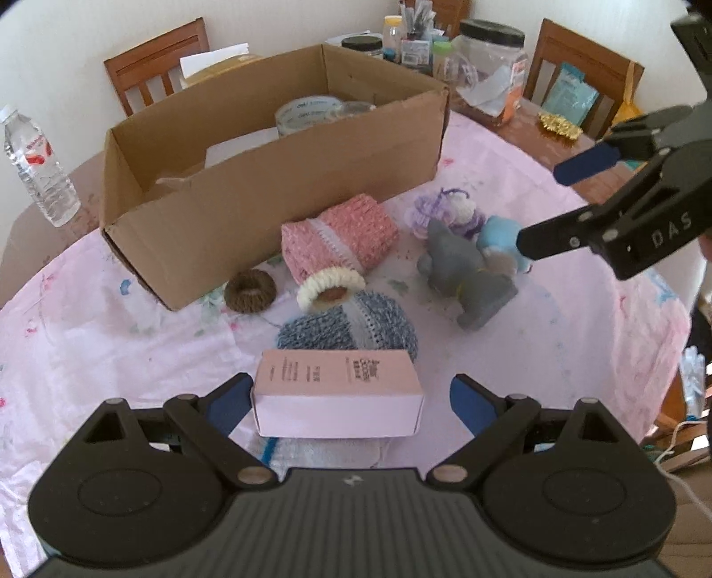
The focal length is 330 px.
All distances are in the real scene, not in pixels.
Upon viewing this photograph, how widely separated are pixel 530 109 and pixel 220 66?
0.522 meters

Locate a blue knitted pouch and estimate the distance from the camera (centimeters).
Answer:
(351, 329), 18.7 centimeters

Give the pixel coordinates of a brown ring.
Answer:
(250,291)

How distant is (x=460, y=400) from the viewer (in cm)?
12.3

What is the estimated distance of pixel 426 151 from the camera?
0.281 metres

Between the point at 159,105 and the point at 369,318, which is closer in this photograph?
the point at 369,318

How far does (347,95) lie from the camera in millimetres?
365

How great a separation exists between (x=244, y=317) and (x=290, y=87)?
0.308m

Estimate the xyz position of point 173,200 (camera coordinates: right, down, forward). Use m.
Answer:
(-0.110, -0.062, 0.178)

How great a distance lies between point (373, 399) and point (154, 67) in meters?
1.292

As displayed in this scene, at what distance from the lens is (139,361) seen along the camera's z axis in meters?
0.226

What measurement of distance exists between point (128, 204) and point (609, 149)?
0.385 metres

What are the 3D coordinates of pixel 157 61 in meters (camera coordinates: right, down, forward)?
(-0.683, -0.839, 0.782)

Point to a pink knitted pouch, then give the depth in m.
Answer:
[342,236], 0.238 m

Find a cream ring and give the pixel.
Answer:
(329, 287)

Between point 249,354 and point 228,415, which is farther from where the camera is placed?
point 249,354

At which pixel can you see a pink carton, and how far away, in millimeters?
(338, 391), 137 millimeters

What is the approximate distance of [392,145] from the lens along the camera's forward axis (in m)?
0.251

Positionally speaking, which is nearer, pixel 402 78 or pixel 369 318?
pixel 369 318

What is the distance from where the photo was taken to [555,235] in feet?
0.444

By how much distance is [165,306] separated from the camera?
0.242m

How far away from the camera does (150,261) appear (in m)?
0.200

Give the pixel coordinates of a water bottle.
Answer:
(40,165)
